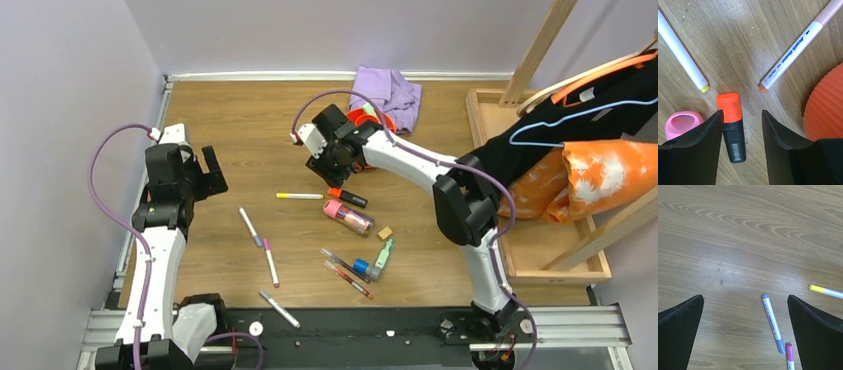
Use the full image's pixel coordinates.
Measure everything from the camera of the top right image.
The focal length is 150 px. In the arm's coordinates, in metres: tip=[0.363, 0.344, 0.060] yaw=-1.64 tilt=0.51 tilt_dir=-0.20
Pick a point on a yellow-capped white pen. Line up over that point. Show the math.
Yellow-capped white pen: at (674, 42)
Going straight down, the gripper lands at: (741, 99)
Gap right in the picture ≈ -0.066 m
Gap up in the picture ≈ 0.066 m
Picture right, in the arm's axes = (cos(yaw), sin(yaw)) = (cos(-1.64), sin(-1.64)) = (-0.069, -0.998)
Picture up, in the arm's axes = (-sin(yaw), cos(yaw)) = (0.998, -0.069)
Move = gap right * picture right + gap up * picture up = -0.066 * (-0.069, -0.998) + 0.066 * (0.998, -0.069) = (0.070, 0.061) m
Target = tip + move = (0.363, 0.344) + (0.070, 0.061) = (0.433, 0.405) m
Distance to move = sqrt(0.070^2 + 0.061^2) = 0.093 m
Lined up before moving (within 0.02 m)? 0.093 >= 0.02, so no
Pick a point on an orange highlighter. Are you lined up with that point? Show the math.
Orange highlighter: at (732, 129)
Going straight down, the gripper lands at: (741, 99)
Gap right in the picture ≈ -0.013 m
Gap up in the picture ≈ -0.036 m
Picture right, in the arm's axes = (cos(yaw), sin(yaw)) = (cos(-1.64), sin(-1.64)) = (-0.069, -0.998)
Picture up, in the arm's axes = (-sin(yaw), cos(yaw)) = (0.998, -0.069)
Move = gap right * picture right + gap up * picture up = -0.013 * (-0.069, -0.998) + (-0.036) * (0.998, -0.069) = (-0.035, 0.015) m
Target = tip + move = (0.363, 0.344) + (-0.035, 0.015) = (0.328, 0.359) m
Distance to move = sqrt((-0.035)^2 + 0.015^2) = 0.038 m
Lined up (within 0.02 m)? 0.038 >= 0.02, so no
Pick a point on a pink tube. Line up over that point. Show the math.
Pink tube: at (682, 123)
Going straight down, the gripper lands at: (741, 99)
Gap right in the picture ≈ -0.066 m
Gap up in the picture ≈ -0.018 m
Picture right, in the arm's axes = (cos(yaw), sin(yaw)) = (cos(-1.64), sin(-1.64)) = (-0.069, -0.998)
Picture up, in the arm's axes = (-sin(yaw), cos(yaw)) = (0.998, -0.069)
Move = gap right * picture right + gap up * picture up = -0.066 * (-0.069, -0.998) + (-0.018) * (0.998, -0.069) = (-0.013, 0.067) m
Target = tip + move = (0.363, 0.344) + (-0.013, 0.067) = (0.350, 0.411) m
Distance to move = sqrt((-0.013)^2 + 0.067^2) = 0.068 m
Lined up before moving (within 0.02 m)? 0.068 >= 0.02, so no
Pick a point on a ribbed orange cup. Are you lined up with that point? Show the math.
Ribbed orange cup: at (840, 100)
Going straight down, the gripper lands at: (741, 99)
Gap right in the picture ≈ 0.084 m
Gap up in the picture ≈ 0.018 m
Picture right, in the arm's axes = (cos(yaw), sin(yaw)) = (cos(-1.64), sin(-1.64)) = (-0.069, -0.998)
Picture up, in the arm's axes = (-sin(yaw), cos(yaw)) = (0.998, -0.069)
Move = gap right * picture right + gap up * picture up = 0.084 * (-0.069, -0.998) + 0.018 * (0.998, -0.069) = (0.012, -0.085) m
Target = tip + move = (0.363, 0.344) + (0.012, -0.085) = (0.375, 0.259) m
Distance to move = sqrt(0.012^2 + (-0.085)^2) = 0.086 m
Lined up (within 0.02 m)? 0.086 >= 0.02, so no
